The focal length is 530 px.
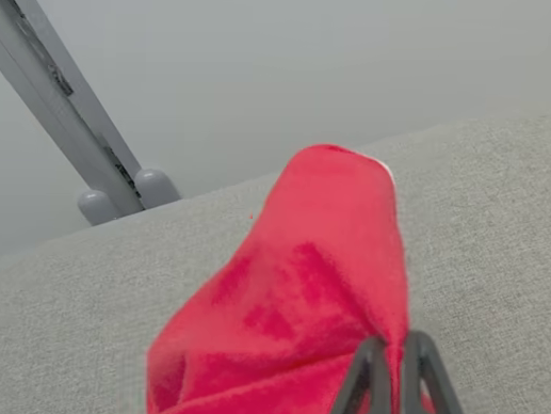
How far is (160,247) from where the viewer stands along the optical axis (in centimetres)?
35.1

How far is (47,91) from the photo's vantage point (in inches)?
24.82

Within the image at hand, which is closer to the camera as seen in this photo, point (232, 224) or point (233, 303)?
point (233, 303)

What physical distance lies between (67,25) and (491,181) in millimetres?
462

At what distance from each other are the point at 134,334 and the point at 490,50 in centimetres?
53.2

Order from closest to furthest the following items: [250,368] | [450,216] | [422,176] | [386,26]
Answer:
1. [250,368]
2. [450,216]
3. [422,176]
4. [386,26]

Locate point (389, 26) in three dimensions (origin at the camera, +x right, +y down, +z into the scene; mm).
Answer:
(126, -197, 604)

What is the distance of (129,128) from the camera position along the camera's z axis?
66.6cm

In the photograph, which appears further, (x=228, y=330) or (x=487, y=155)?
(x=487, y=155)

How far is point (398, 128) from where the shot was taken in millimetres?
678

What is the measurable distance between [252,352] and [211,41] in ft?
1.77

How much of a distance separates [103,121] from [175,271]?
1.249ft

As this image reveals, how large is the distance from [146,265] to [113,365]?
3.05 inches

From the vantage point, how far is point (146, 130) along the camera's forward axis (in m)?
0.67

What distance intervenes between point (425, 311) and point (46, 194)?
56.8cm

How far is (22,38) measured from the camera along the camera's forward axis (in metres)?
0.60

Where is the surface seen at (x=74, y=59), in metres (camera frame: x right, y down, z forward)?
(-0.198, -0.144, 0.616)

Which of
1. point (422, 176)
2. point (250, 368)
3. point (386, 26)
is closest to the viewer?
point (250, 368)

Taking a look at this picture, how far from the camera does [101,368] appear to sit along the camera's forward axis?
0.28 m

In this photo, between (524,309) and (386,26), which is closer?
(524,309)

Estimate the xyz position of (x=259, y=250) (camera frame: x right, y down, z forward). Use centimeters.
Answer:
(-0.4, 1.0, 12.5)

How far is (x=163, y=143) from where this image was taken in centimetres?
67.9

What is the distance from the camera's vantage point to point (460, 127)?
382 mm
